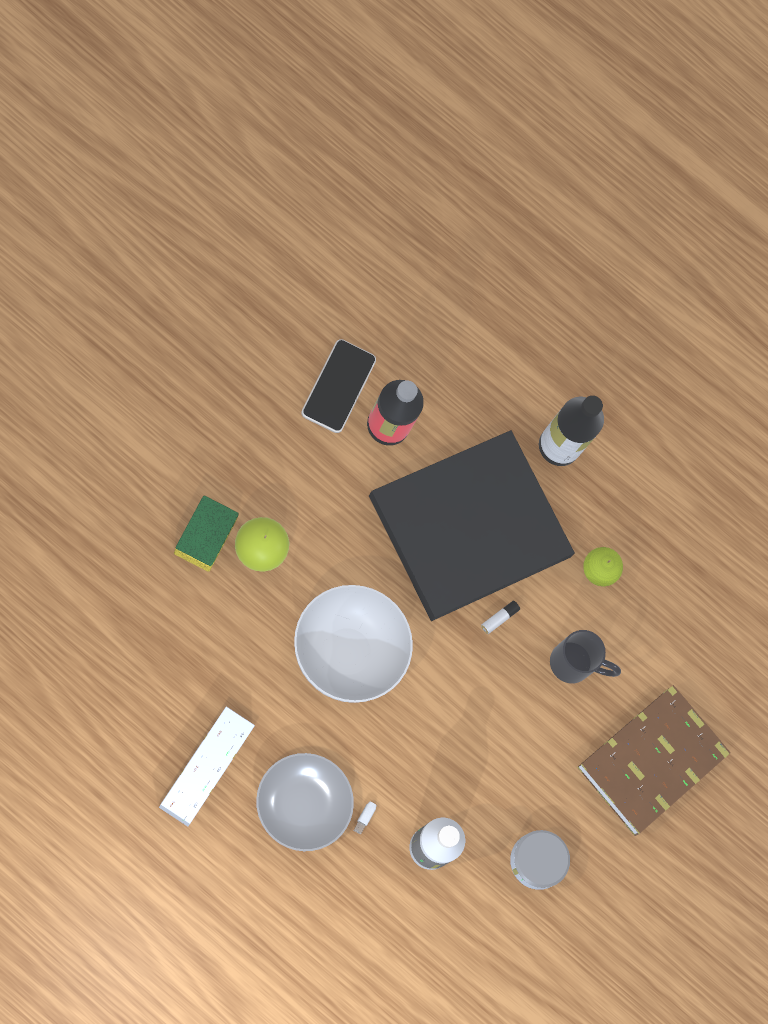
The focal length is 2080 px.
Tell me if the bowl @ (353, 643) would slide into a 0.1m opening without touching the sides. nope
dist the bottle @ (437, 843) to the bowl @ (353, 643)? Estimated: 0.35m.
